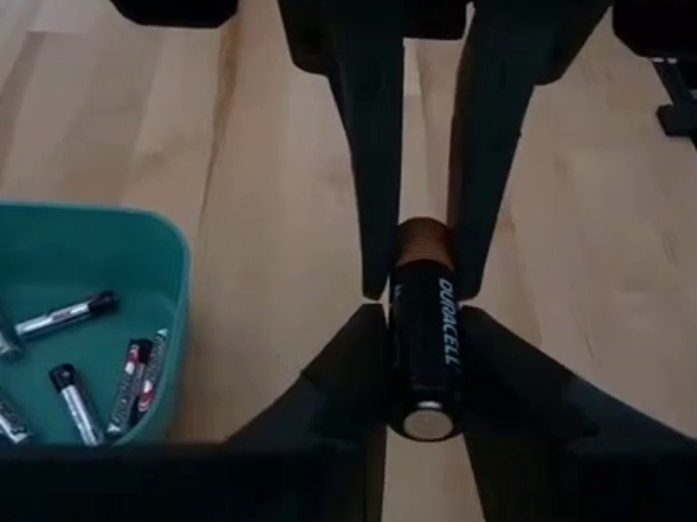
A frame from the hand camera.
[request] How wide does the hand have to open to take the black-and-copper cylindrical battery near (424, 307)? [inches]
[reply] Somewhere near 0.4 inches.
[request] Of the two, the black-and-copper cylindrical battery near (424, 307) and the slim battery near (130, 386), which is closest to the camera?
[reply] Should be the black-and-copper cylindrical battery.
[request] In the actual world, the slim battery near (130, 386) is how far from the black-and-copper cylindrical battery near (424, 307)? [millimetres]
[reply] About 190 millimetres apart.
